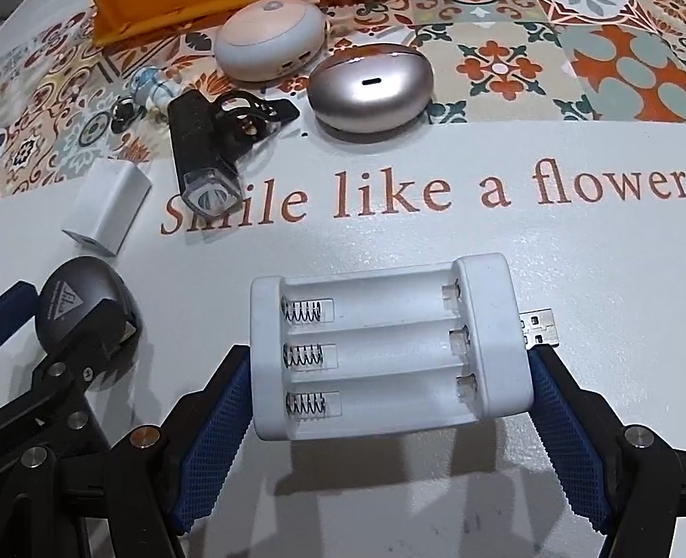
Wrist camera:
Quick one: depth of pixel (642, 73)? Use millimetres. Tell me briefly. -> Seen from the camera, pixel (642, 73) lies at a depth of 192mm.
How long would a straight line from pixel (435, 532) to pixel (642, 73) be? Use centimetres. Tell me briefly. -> The vector from pixel (435, 532) to pixel (642, 73) has a length of 27.5cm.
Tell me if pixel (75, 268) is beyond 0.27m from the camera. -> No.
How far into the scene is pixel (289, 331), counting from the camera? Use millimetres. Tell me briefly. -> Pixel (289, 331) has a depth from the camera of 119mm.
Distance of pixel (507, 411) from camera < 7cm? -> No.
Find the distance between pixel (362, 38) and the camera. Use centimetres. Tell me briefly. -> Relative to the camera, pixel (362, 38) sits at a depth of 23.8cm.
